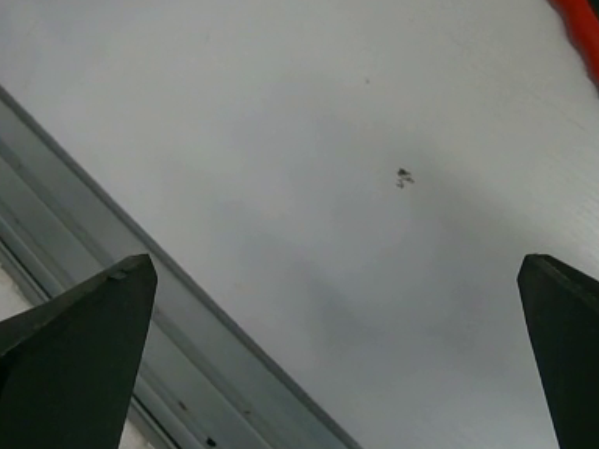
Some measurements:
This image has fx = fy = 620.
Not the pixel distance, the real one: how far is the surface at 47,183 from the surface at 470,253? Reply in plain English. Best guess: 0.277 m.
Has the surface at 439,326 got more than 0.1 m of space between it and the camera? yep
please estimate depth for the surface at 47,183
Reply in plain English. It's roughly 0.410 m from the lens.
What distance is the surface at 382,256 from the camera at? Reply in plain English. I'd say 0.304 m.
Camera-to-surface at 373,279 range? Reply in plain English. Roughly 0.305 m from the viewpoint.
Depth comparison between the surface at 216,376 and the surface at 470,253: which is farther? Reply in plain English. That's the surface at 216,376.
Please report the distance between the lens and the surface at 77,423. Reply in plain English. About 0.113 m.
How far from the surface at 382,256 is the surface at 373,279? Reply in plain English. They're about 0.012 m apart.
